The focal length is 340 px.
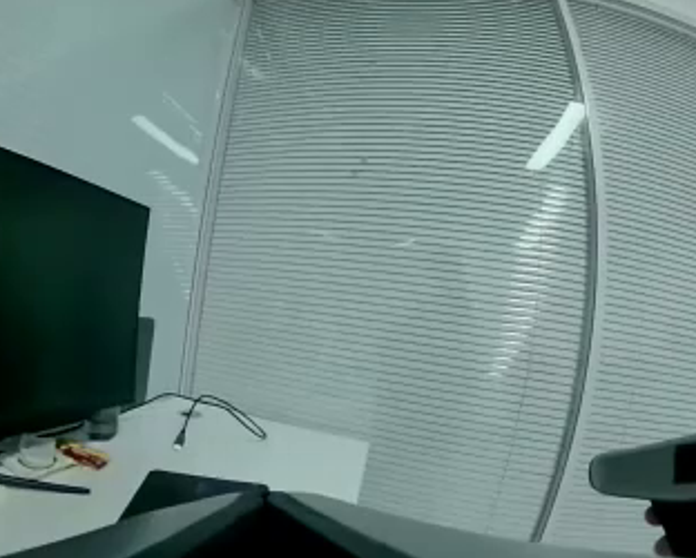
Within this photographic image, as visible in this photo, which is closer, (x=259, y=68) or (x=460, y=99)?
(x=460, y=99)

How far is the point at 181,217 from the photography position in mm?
900

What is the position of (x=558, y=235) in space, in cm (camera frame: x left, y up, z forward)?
(-58.6, 13.0, 91.2)

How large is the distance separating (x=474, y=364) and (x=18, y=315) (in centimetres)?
96.8

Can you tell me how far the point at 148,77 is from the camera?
70.3 centimetres

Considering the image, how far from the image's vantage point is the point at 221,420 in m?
0.769

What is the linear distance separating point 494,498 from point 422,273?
2.155 feet

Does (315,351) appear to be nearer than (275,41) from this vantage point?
Yes

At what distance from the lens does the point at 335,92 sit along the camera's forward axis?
1.061 m

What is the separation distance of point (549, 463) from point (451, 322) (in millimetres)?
484

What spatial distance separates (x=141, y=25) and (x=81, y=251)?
2.200 feet

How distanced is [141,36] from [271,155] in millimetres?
509

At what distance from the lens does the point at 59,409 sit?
0.332m

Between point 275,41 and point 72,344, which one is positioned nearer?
point 72,344

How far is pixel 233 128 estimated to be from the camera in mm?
1086

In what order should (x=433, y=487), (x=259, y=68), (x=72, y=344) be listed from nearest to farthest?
(x=72, y=344)
(x=433, y=487)
(x=259, y=68)

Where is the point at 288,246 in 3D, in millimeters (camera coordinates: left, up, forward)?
(172, 98, 992)

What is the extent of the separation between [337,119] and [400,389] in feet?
2.718

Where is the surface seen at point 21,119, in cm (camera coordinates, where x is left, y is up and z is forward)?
(53.7, 30.8, 39.4)

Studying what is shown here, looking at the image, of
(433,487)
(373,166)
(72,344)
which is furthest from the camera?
(373,166)

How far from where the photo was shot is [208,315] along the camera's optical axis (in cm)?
98.9

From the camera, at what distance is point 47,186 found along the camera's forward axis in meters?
0.326

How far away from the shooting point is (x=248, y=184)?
104.3cm
